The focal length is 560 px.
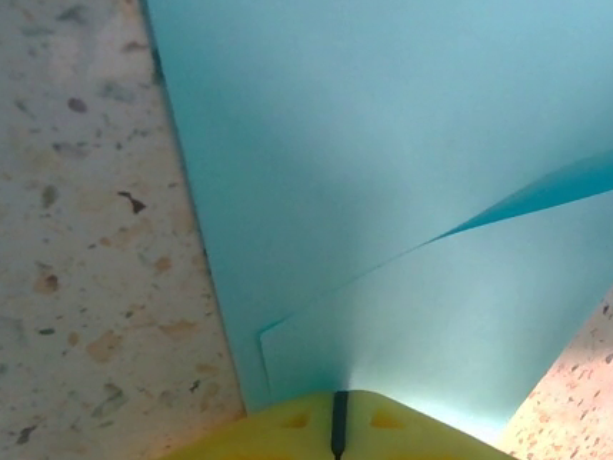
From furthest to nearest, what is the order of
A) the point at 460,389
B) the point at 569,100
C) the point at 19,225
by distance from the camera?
the point at 460,389 > the point at 569,100 > the point at 19,225

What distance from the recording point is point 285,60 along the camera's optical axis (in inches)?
2.58

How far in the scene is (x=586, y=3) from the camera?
0.274 feet

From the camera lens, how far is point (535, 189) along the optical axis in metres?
0.099

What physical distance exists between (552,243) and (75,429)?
3.53 inches

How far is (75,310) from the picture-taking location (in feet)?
0.213

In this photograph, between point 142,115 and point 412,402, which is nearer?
point 142,115

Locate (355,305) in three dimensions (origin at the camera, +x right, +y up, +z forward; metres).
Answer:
(0.008, -0.012, 0.090)

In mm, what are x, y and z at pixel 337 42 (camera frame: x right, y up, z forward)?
(4, 23, 68)

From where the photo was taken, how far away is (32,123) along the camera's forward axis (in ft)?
0.178

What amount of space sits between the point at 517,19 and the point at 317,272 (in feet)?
0.155

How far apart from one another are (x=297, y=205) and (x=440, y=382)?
0.055 metres

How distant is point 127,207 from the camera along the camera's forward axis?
6.2 centimetres

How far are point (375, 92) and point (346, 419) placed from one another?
0.045 m

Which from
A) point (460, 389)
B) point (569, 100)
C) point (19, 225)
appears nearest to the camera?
point (19, 225)

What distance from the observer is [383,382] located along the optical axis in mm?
102

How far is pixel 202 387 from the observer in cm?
7.9

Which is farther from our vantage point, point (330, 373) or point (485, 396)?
point (485, 396)

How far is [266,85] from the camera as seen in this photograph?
6.6 centimetres

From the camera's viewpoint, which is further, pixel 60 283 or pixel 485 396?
pixel 485 396

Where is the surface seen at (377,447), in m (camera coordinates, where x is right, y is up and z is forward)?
(0.009, -0.028, 0.071)

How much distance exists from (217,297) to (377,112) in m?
0.033
